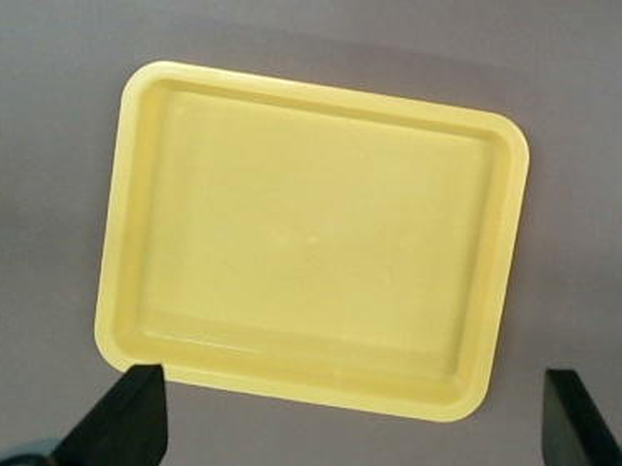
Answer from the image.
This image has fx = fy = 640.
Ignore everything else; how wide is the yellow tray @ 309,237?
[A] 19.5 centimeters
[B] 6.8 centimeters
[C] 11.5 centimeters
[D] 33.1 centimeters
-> [D]
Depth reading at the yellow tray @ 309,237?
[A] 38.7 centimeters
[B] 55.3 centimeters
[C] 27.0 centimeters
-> [B]
